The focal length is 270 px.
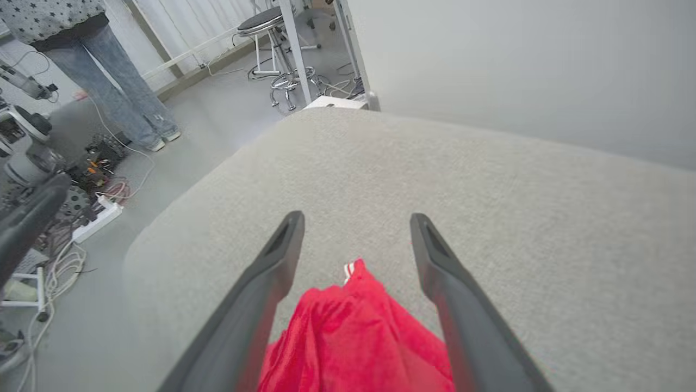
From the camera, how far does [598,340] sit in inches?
6.82

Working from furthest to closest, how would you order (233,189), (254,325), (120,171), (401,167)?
(120,171) → (233,189) → (401,167) → (254,325)

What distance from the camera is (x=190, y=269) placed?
0.362m

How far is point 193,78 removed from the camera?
10.259 ft

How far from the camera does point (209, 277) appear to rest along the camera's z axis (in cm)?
33.9

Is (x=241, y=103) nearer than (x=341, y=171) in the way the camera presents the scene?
No

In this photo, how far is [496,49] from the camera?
48.6 centimetres

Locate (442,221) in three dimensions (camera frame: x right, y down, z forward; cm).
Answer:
(9.9, 2.8, 27.5)

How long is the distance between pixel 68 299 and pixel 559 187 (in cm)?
187.3

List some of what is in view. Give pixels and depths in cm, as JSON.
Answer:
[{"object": "red cloth", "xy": [353, 338], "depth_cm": 17.3}]

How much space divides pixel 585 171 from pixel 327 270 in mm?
291

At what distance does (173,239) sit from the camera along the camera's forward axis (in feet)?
1.381

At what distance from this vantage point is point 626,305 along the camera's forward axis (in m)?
0.181

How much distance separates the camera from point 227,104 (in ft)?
7.521

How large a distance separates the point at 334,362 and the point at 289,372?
1.27 inches

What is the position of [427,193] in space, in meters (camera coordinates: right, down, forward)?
(0.093, -0.001, 0.308)

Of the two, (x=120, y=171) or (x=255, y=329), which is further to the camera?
(x=120, y=171)

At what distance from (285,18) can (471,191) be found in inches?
44.45
